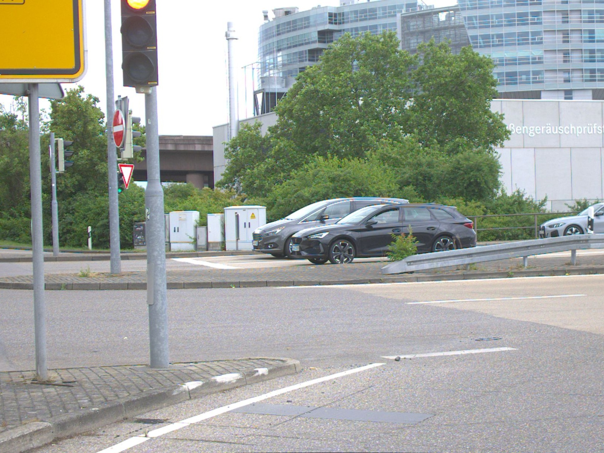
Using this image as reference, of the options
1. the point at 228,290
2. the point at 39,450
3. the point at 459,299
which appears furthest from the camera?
the point at 228,290

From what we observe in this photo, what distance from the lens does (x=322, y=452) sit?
784 cm

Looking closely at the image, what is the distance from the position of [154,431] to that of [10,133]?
56965mm

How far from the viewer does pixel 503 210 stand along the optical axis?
52726mm

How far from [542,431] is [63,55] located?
15.4ft

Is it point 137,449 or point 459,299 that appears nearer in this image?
point 137,449

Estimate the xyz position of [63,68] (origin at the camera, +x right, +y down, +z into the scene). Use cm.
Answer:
(-188, -123, 1023)

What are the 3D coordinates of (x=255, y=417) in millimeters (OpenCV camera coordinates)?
(-328, 1335, 9121)

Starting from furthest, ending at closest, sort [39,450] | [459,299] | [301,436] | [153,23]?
1. [459,299]
2. [153,23]
3. [301,436]
4. [39,450]

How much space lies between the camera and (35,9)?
12295 millimetres

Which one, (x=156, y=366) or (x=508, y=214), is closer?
(x=156, y=366)

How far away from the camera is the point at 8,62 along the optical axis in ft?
33.2

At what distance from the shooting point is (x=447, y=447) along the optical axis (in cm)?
794

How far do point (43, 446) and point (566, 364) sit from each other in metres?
6.14

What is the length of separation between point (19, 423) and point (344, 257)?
74.0 feet

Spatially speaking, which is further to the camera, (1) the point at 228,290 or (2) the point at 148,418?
(1) the point at 228,290

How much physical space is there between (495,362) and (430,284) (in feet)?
37.7

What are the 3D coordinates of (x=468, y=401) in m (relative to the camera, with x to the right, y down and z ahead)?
(1.29, 1.34, 10.01)

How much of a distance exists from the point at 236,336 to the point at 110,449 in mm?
7213

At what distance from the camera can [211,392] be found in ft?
32.8

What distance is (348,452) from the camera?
7.84 m

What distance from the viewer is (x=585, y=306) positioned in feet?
62.1

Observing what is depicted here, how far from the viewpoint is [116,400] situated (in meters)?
9.45
